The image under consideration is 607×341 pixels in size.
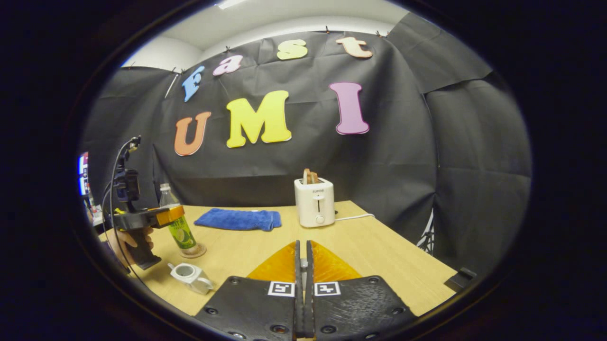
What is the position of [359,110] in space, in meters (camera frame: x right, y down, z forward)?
(0.272, -0.393, 0.618)

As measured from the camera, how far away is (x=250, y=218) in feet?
2.027

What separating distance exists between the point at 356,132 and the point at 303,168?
0.317m

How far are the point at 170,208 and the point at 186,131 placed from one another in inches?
31.61

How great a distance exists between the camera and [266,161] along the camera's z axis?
0.755 m

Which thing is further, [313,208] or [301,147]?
[301,147]

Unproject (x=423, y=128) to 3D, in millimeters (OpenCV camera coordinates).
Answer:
(596, -311, 541)

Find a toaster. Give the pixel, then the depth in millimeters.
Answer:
[314,203], 502 millimeters

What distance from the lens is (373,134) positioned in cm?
63.9

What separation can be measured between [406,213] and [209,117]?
125.3cm

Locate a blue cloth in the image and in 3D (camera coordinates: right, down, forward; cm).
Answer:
(237, 219), at (-26.6, 16.1, 59.9)

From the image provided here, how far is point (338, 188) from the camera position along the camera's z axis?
0.759m

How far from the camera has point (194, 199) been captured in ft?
2.758

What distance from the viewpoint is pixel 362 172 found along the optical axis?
70.8 centimetres

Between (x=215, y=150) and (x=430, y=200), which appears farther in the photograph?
(x=215, y=150)

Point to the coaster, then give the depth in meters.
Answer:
(194, 251), 0.320 meters

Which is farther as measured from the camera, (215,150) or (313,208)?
(215,150)

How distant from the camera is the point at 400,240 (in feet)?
1.151

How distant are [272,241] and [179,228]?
0.278 meters

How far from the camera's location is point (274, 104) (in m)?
0.696

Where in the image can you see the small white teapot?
(190, 276)
